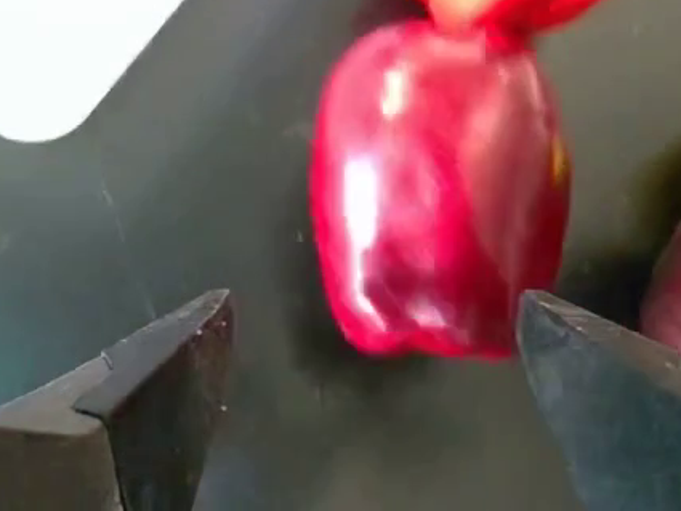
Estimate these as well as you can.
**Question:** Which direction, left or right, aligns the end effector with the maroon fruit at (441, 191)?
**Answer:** right

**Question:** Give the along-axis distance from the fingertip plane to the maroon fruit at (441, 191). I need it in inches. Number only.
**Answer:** 0.9

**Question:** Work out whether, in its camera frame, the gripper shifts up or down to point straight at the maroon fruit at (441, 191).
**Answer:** up

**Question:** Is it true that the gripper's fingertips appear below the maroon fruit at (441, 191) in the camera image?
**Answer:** yes

